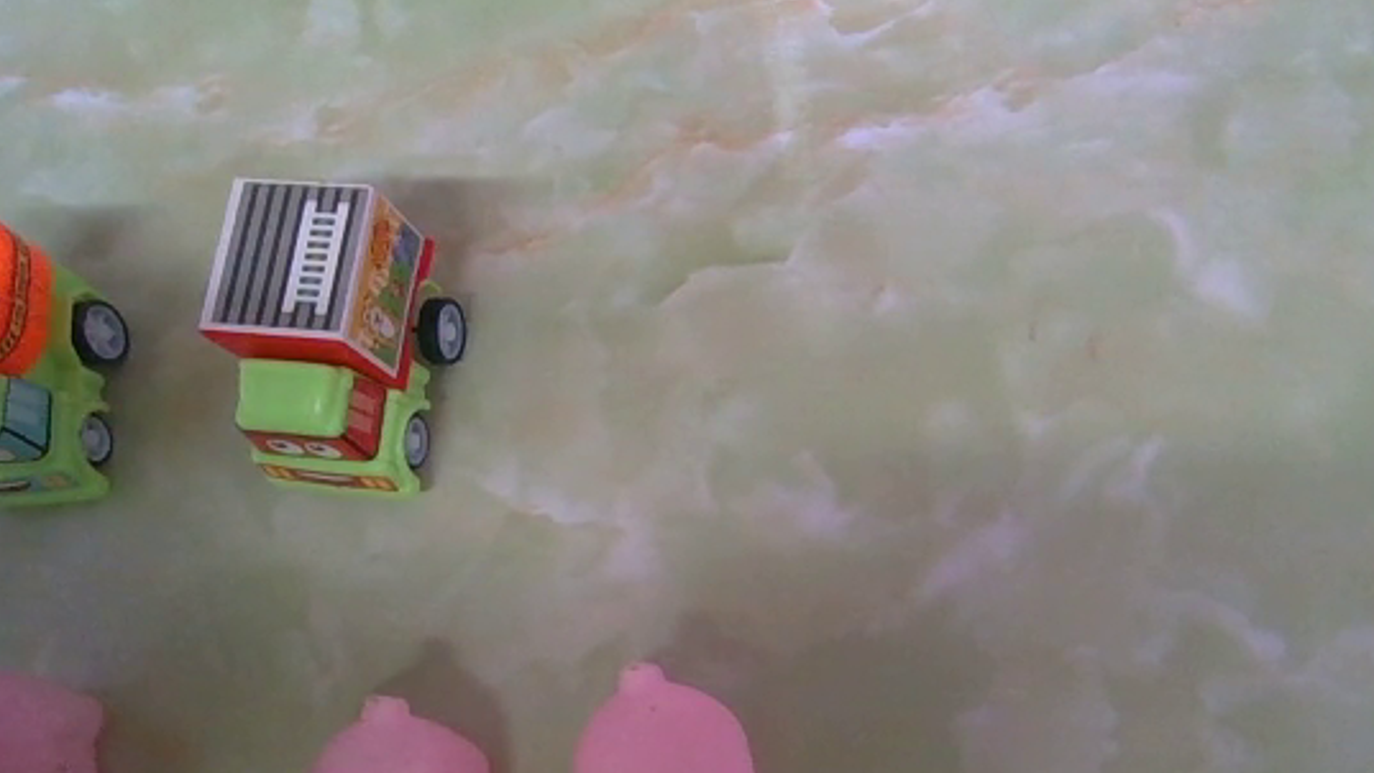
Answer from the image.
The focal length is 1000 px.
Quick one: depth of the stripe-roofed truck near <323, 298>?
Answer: 165 mm
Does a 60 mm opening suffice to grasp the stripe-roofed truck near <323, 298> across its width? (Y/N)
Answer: Y
